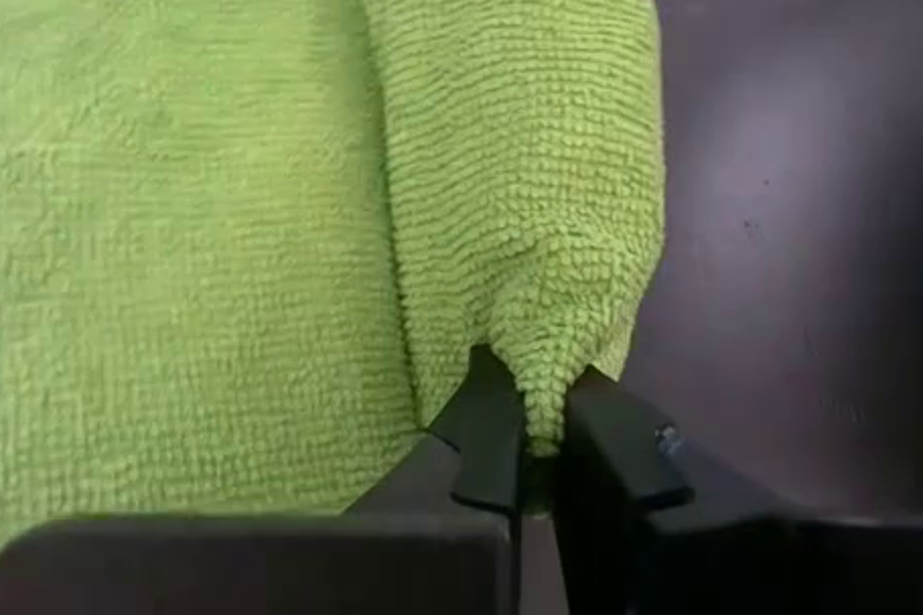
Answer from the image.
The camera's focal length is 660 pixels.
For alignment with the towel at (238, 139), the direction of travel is left.
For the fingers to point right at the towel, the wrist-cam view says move up.
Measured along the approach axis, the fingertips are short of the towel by 2.7 cm.
